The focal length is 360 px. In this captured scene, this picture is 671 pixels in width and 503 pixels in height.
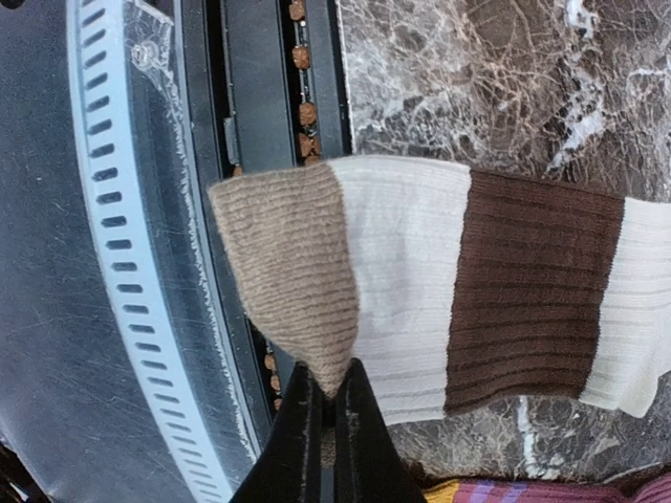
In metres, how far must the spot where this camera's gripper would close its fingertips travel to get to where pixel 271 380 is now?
0.089

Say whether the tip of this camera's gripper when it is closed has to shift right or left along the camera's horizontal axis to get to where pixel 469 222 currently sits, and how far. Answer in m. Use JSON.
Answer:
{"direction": "right", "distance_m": 0.042}

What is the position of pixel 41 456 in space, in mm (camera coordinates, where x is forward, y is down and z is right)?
(283, 240, -334)

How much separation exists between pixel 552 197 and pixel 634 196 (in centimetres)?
4.1

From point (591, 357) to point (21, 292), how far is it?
315 mm

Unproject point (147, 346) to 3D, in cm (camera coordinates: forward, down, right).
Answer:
(16.2, 4.7, -9.0)

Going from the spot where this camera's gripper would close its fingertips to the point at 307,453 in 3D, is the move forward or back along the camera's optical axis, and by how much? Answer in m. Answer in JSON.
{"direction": "back", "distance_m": 0.030}

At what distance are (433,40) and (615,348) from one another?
4.98 inches

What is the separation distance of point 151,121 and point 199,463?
7.59 inches

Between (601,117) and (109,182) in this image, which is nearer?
(601,117)

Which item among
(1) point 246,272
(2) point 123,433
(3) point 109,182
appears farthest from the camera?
(2) point 123,433

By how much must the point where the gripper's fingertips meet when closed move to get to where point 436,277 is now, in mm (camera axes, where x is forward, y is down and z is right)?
(26, -22, 33)

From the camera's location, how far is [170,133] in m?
0.125

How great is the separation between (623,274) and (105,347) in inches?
9.59

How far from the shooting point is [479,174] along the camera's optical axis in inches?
3.99

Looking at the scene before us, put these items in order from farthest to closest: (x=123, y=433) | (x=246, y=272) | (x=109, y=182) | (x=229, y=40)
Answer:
1. (x=123, y=433)
2. (x=109, y=182)
3. (x=229, y=40)
4. (x=246, y=272)

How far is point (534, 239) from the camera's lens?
10.1 centimetres

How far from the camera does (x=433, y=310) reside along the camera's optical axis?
0.110 meters

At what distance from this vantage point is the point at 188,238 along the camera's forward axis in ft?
0.449

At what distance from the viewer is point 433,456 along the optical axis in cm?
14.9

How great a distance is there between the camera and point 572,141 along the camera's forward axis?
0.320 ft

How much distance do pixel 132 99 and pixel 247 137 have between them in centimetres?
5.6

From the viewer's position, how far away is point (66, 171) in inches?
5.62

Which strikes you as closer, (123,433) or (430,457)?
(430,457)

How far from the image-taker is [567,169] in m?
0.101

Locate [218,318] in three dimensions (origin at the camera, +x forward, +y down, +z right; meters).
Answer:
(0.146, 0.028, -0.045)

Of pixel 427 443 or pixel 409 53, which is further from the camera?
pixel 427 443
